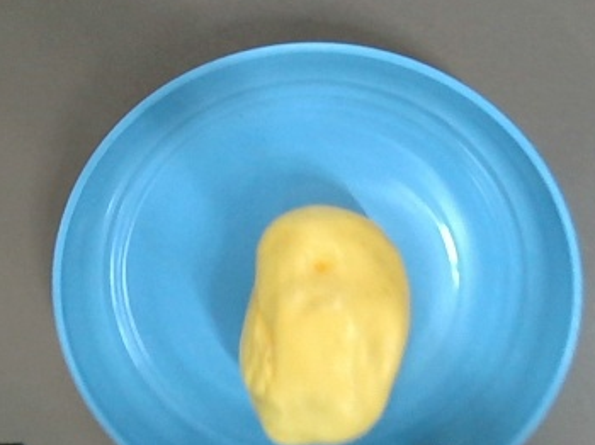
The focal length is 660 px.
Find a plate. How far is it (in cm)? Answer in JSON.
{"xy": [259, 135], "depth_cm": 24.8}
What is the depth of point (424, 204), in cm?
25.3
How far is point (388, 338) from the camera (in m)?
0.225
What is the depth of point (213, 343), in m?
0.276
